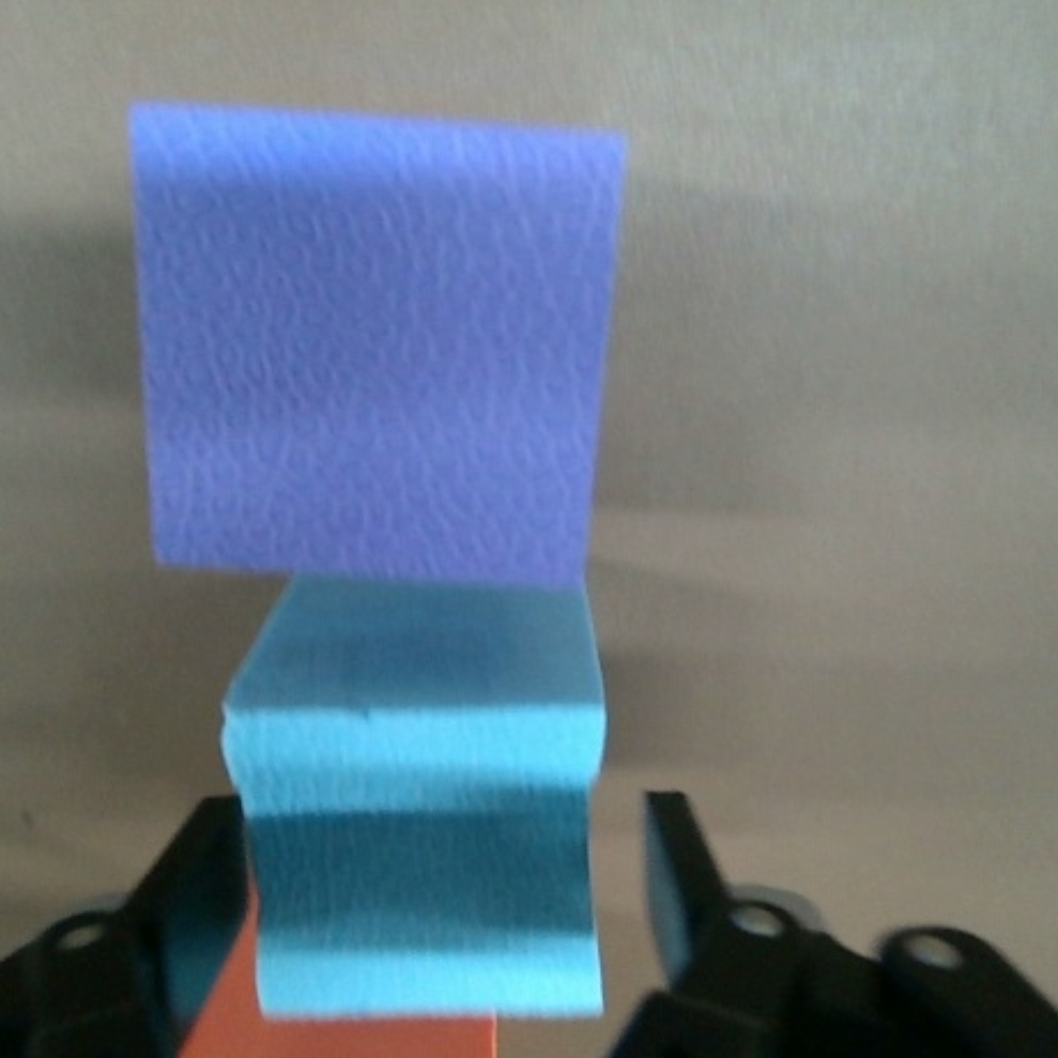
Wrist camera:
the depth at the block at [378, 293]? The camera is 4.3 in from the block at [378, 293].
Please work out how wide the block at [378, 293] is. The block at [378, 293]: about 2.3 in.
